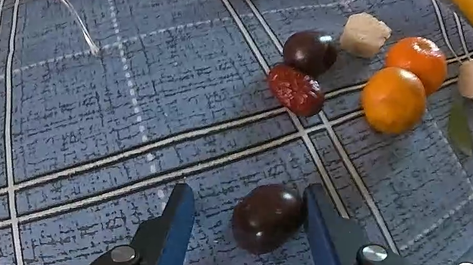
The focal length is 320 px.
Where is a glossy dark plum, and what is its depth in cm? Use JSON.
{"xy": [269, 223], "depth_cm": 10.5}
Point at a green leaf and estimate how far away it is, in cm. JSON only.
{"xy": [460, 127], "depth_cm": 17.1}
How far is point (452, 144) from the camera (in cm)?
16.3
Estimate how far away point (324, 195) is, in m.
0.107
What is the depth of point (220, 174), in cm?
13.7
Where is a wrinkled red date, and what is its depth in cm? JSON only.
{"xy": [296, 89], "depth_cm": 14.9}
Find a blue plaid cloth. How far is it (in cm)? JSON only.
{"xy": [83, 91], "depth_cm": 14.9}
